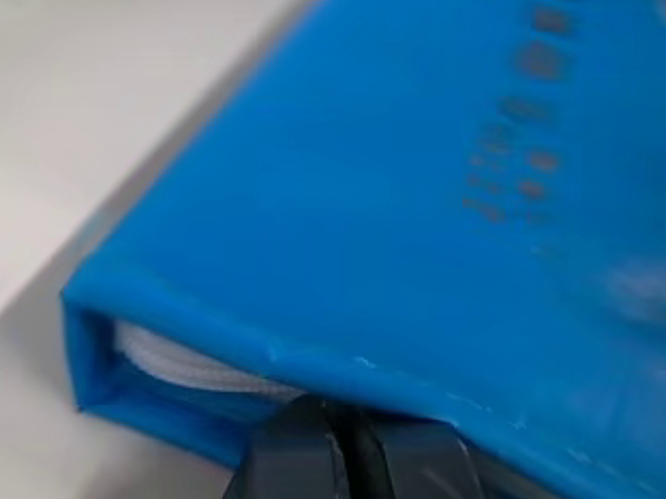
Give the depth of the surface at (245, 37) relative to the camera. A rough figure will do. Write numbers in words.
eighteen centimetres

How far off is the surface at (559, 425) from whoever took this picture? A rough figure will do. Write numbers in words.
nine centimetres

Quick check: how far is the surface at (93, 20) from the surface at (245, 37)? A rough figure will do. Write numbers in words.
three centimetres

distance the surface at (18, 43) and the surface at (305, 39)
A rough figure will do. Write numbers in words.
five centimetres

